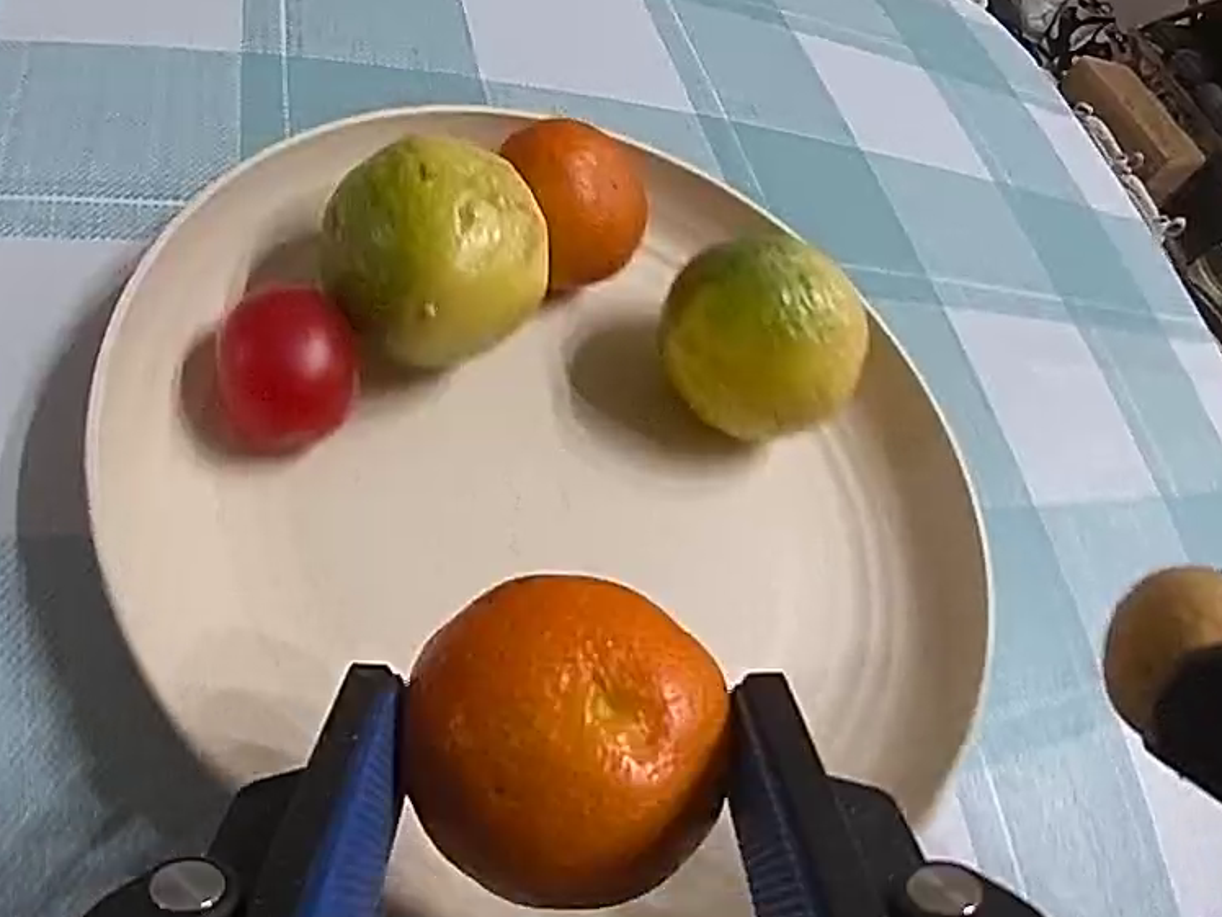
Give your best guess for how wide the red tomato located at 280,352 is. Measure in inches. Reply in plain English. Just about 1.1 inches.
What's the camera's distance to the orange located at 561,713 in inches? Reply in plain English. Its depth is about 4.1 inches.
